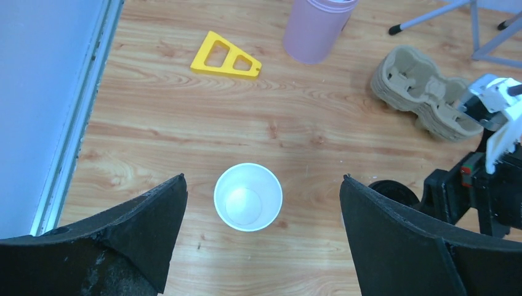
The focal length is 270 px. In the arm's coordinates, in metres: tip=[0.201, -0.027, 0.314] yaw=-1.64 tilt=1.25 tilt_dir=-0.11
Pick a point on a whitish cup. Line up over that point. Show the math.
Whitish cup: at (247, 191)
Spot straight below the gripper: (240, 225)
Error right in the picture: about 0.009 m
Error up in the picture: about 0.057 m
Picture right, in the arm's axes = (cos(yaw), sin(yaw)) = (cos(-1.64), sin(-1.64)) = (-0.069, -0.998)
Picture up, in the arm's axes = (-sin(yaw), cos(yaw)) = (0.998, -0.069)
Move = error right * picture right + error up * picture up = 0.009 * (-0.069, -0.998) + 0.057 * (0.998, -0.069) = (0.056, -0.013) m
Target = tip + move = (0.201, -0.027) + (0.056, -0.013) = (0.257, -0.040) m
Length of the move = sqrt(0.056^2 + (-0.013)^2) = 0.057 m
Already lined up (within 0.02 m)? 0.057 >= 0.02, so no
